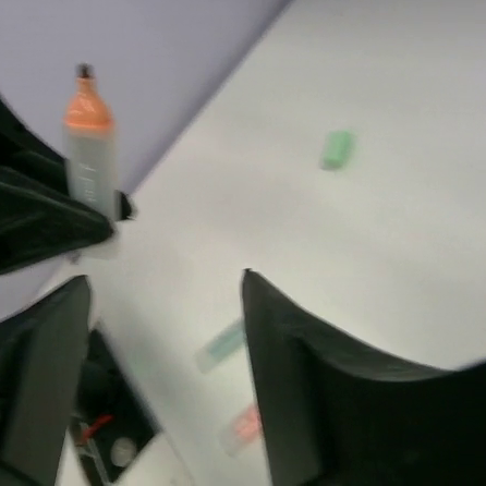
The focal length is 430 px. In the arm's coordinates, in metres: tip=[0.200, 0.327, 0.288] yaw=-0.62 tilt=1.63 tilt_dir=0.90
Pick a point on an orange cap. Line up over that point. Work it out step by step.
Orange cap: pixel (87, 114)
Spot straight below the gripper: (407, 462)
Offset right in the image ≈ -0.018 m
Offset up in the image ≈ 0.080 m
Image right, in the arm's axes = (cos(yaw), sin(yaw)) = (cos(-0.62), sin(-0.62)) = (0.814, -0.581)
Image up, in the arm's axes = (-sin(yaw), cos(yaw)) = (0.581, 0.814)
Move = offset right × image right + offset up × image up = -0.018 × (0.814, -0.581) + 0.080 × (0.581, 0.814) = (0.032, 0.076) m
Goal = tip + move = (0.200, 0.327) + (0.032, 0.076) = (0.232, 0.403) m
Distance to move = √(0.032² + 0.076²) = 0.082 m
Lined up to begin with (within 0.02 m)? 0.082 ≥ 0.02, so no
